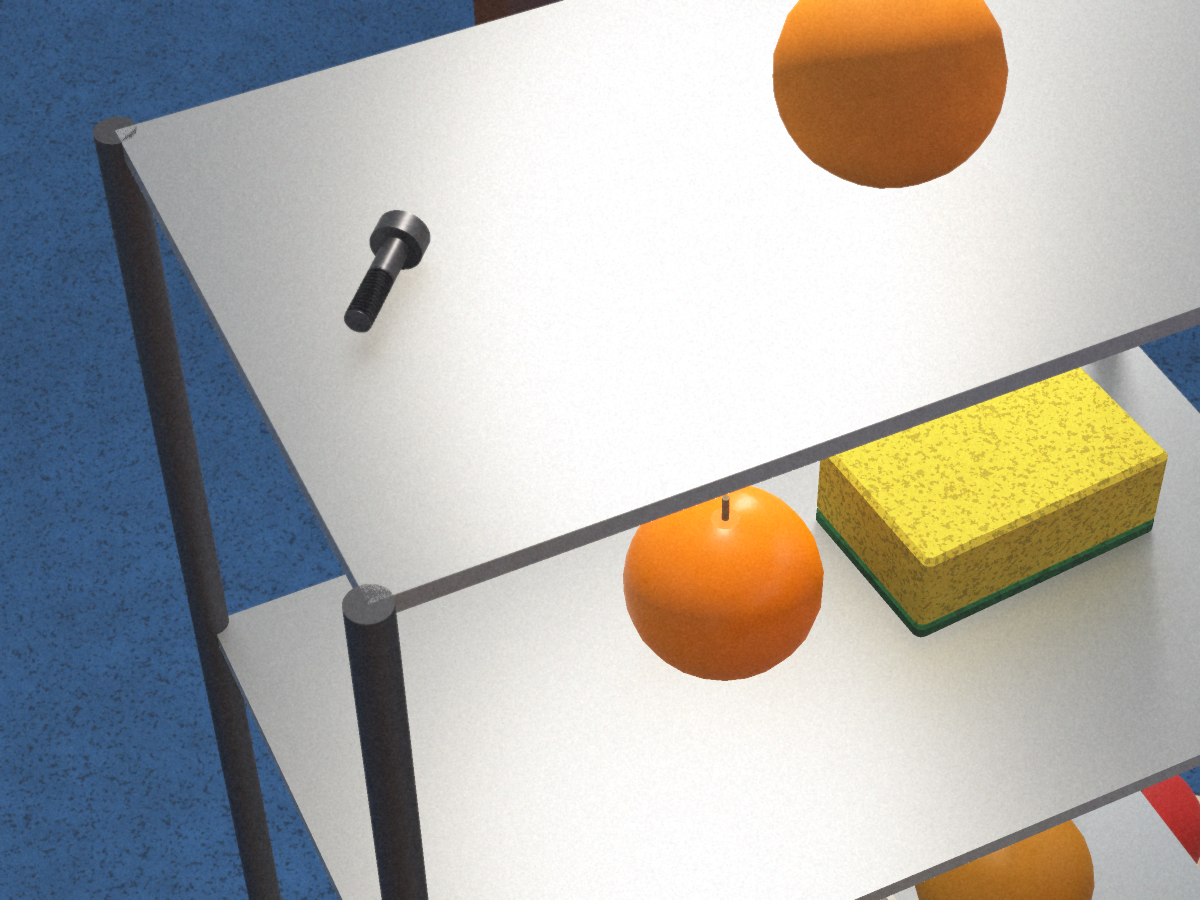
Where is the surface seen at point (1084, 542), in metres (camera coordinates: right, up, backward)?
(0.173, -0.033, -0.890)

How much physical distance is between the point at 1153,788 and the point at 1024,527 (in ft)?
1.578

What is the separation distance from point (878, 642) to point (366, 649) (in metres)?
0.315

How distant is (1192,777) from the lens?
8.134 ft

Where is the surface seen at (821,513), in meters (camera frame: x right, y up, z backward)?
(0.081, -0.023, -0.910)

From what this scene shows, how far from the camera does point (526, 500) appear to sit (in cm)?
62.2

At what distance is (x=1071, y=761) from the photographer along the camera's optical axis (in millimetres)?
838

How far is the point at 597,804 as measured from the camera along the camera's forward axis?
0.829 m

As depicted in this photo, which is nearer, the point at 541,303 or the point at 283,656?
the point at 541,303

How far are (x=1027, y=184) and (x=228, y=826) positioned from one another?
73.64 inches

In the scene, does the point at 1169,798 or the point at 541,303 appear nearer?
the point at 541,303

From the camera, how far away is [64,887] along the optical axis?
240.7cm

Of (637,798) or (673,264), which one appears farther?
(637,798)

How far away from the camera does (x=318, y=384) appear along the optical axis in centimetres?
65.1

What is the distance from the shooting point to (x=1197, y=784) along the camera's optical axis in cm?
247.3

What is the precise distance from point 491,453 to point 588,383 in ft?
0.115

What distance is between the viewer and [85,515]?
2746 mm

